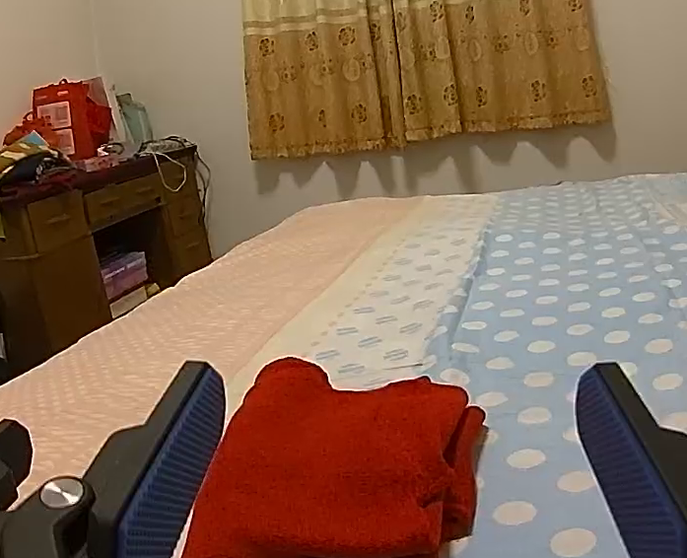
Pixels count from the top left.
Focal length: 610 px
### Which one is deeper in the image, point [593, 128] or point [600, 539]?
point [593, 128]

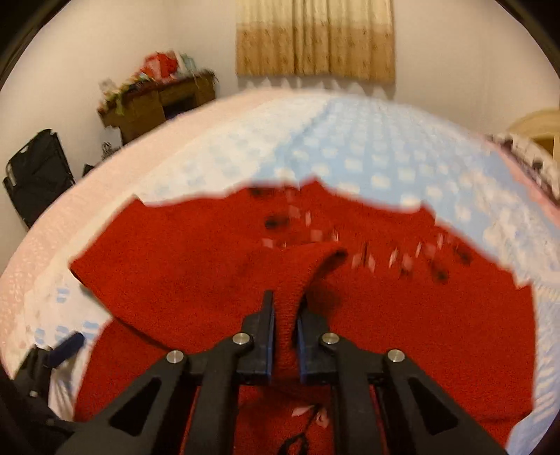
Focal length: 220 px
### Which one is deeper in the image, point [234, 64] or point [165, 269]?
point [234, 64]

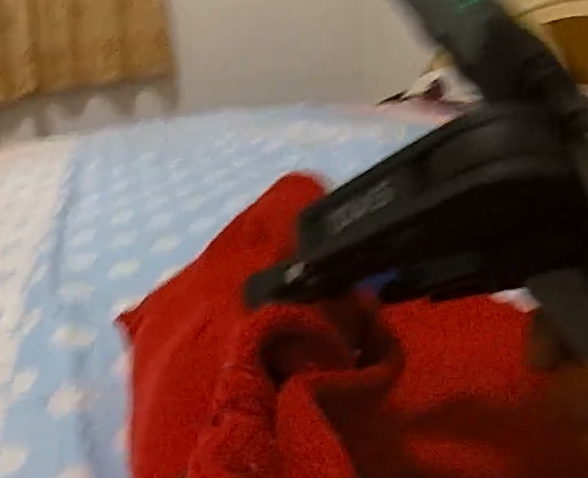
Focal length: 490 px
### Which one is deeper in the image, point [508, 245] or point [308, 70]?
point [308, 70]

